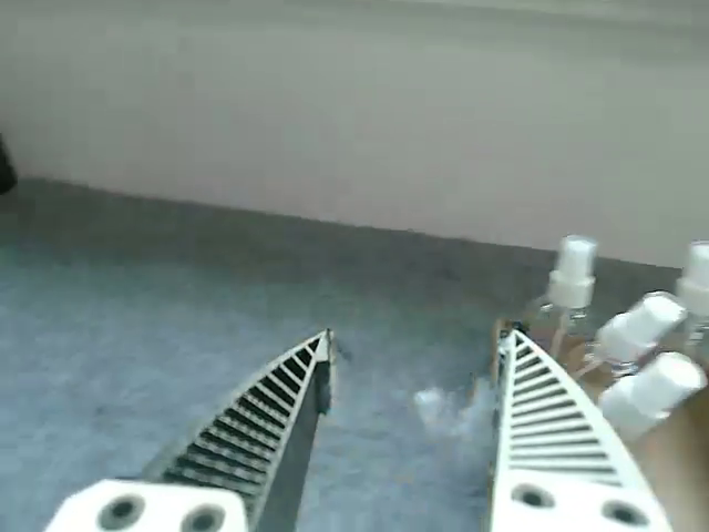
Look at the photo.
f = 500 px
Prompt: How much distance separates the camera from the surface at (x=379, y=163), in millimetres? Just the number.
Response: 508

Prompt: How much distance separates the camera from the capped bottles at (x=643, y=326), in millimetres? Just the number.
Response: 251

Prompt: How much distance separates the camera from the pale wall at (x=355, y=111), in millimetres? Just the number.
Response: 476

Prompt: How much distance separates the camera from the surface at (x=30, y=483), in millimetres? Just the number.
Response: 297

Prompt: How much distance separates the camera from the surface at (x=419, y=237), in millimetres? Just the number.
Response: 485

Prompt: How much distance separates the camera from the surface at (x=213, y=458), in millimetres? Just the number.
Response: 89

